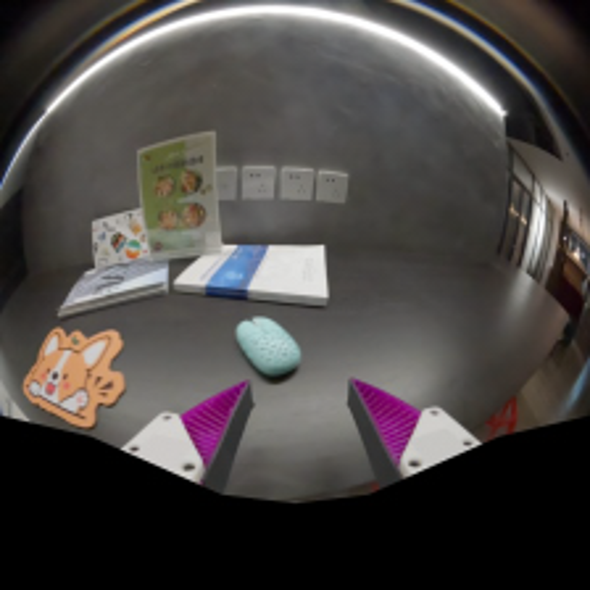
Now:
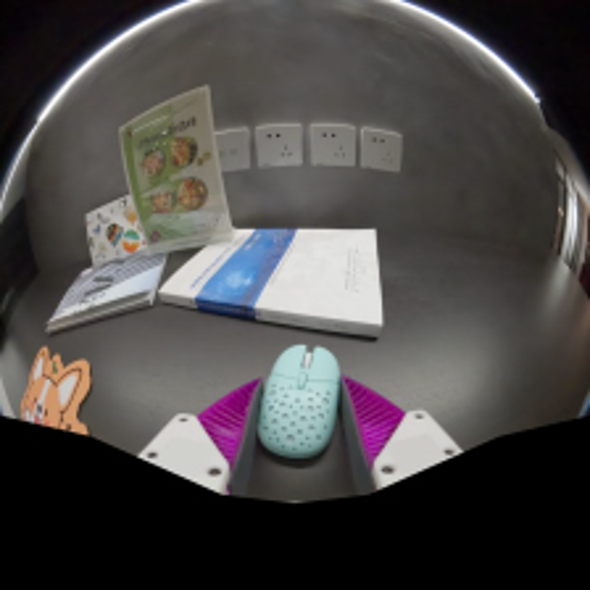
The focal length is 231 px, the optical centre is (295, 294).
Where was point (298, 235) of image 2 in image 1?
[270, 249]
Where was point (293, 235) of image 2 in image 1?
[266, 249]
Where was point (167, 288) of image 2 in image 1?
[180, 280]
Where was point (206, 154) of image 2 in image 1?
[208, 185]
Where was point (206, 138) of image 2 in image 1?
[209, 173]
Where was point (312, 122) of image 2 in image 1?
[283, 166]
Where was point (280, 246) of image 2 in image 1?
[258, 256]
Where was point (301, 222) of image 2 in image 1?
[271, 241]
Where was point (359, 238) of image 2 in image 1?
[312, 251]
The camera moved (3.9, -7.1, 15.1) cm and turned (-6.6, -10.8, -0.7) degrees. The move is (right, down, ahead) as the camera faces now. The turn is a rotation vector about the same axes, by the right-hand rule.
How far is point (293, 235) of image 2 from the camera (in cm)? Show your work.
Same point in image 1: (266, 249)
Lens distortion: small
Corrected for the turn = (266, 249) rotated by (6.6, 10.8, 0.7) degrees = (310, 221)
Parallax in x = 310 - 293 = 17 px
Pixels from centre = 310 - 295 = 15 px
Depth = (focal length * move right - pixels from centre * move ahead) / parallax = (231 * 3.9 - 15 * 15.1) / 17 = (900.9 - 226.5) / 17 = 674.4 / 17 = 39.7 cm
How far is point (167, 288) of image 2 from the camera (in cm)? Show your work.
Same point in image 1: (180, 280)
Lens distortion: too large to triangulate
Estimated depth ≈ 29.4 cm
